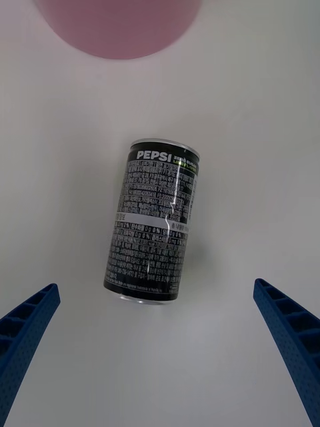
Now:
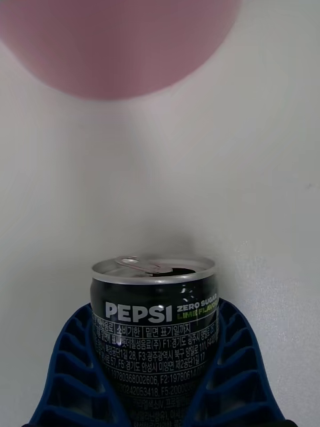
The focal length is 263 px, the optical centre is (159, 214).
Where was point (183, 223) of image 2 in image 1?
[169, 135]
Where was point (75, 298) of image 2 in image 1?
[97, 183]
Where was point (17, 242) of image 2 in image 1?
[56, 148]
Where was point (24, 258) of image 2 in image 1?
[61, 158]
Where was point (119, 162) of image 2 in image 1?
[126, 96]
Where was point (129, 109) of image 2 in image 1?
[133, 62]
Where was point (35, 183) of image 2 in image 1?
[68, 110]
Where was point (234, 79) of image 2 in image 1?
[203, 45]
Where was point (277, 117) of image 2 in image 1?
[230, 71]
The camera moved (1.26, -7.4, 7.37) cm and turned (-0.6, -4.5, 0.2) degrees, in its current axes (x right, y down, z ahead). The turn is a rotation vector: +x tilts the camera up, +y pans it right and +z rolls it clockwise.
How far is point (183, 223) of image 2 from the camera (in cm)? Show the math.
Same point in image 1: (169, 135)
Lens distortion: small
Without the rotation = (169, 135) rotated by (0.6, 4.5, -0.2) degrees = (190, 131)
Parallax in y = 131 - 223 = -92 px
Pixels from centre = 131 - 214 = -83 px
Depth = (focal length * move down - pixels from centre * move ahead) / parallax = (263 * (-7.4) - (-83) * 7.37) / (-92) = (-1946.2 - (-611.71)) / (-92) = -1334.49 / (-92) = 14.5 cm
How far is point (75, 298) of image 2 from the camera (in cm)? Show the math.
Same point in image 1: (97, 183)
Lens distortion: small
Without the rotation = (97, 183) rotated by (0.6, 4.5, -0.2) degrees = (118, 181)
Parallax in y = 181 - 298 = -117 px
Pixels from centre = 181 - 214 = -33 px
Depth = (focal length * move down - pixels from centre * move ahead) / parallax = (263 * (-7.4) - (-33) * 7.37) / (-117) = (-1946.2 - (-243.21)) / (-117) = -1702.99 / (-117) = 14.6 cm
